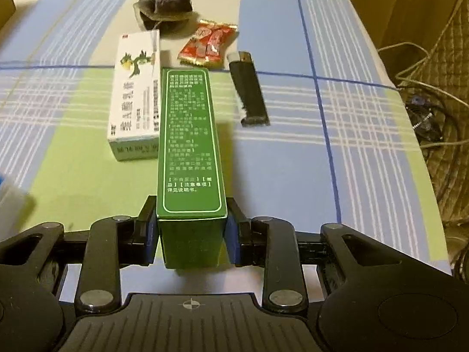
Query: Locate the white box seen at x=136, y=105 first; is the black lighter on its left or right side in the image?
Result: right
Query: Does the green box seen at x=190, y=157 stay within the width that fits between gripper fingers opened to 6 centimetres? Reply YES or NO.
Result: YES.
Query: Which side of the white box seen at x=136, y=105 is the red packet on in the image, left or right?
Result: right
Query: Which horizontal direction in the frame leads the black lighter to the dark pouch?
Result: left
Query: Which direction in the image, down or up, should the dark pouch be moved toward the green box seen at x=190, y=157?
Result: down
